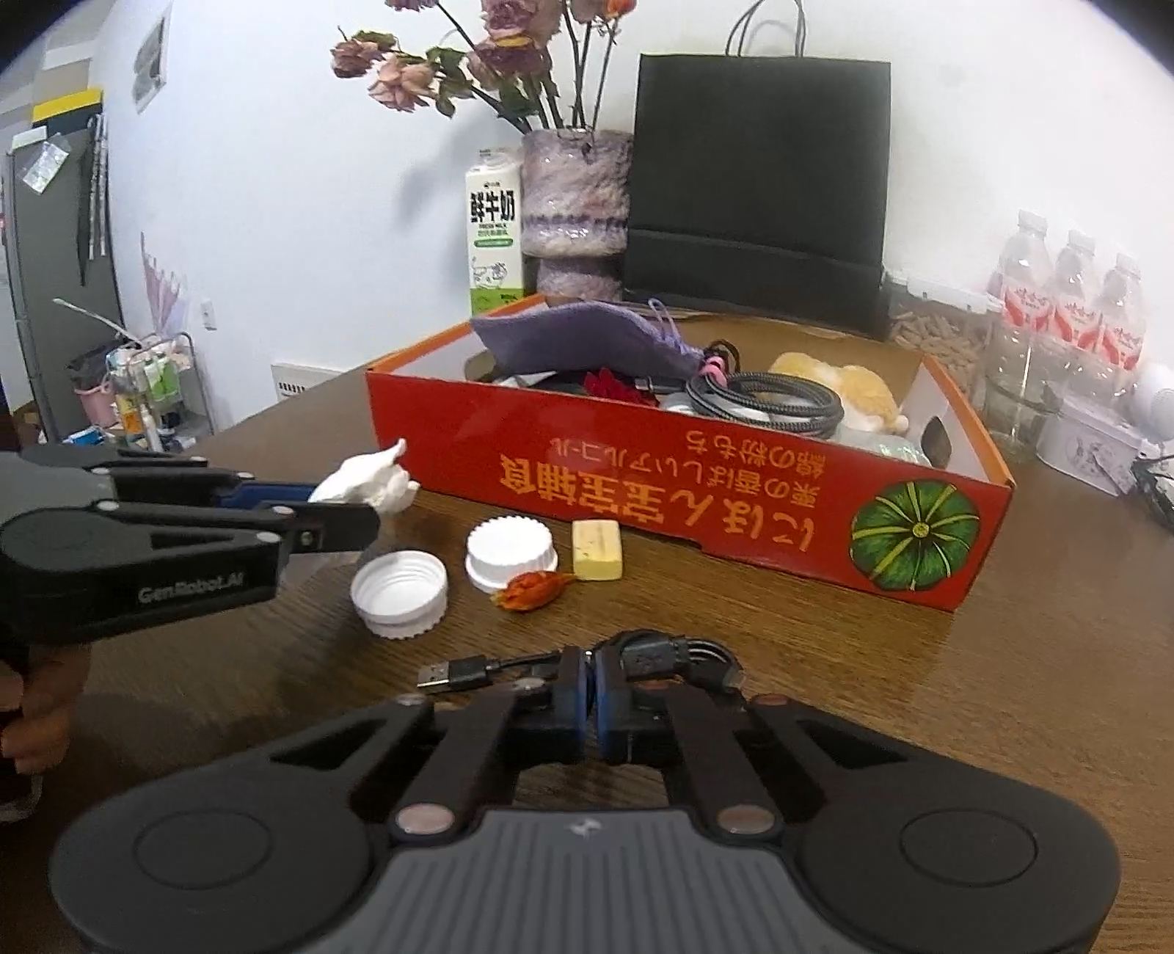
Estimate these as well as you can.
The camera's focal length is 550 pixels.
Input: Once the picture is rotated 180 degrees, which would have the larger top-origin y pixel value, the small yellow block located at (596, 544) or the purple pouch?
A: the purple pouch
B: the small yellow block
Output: A
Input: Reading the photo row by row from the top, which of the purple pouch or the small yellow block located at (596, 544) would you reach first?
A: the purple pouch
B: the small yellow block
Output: A
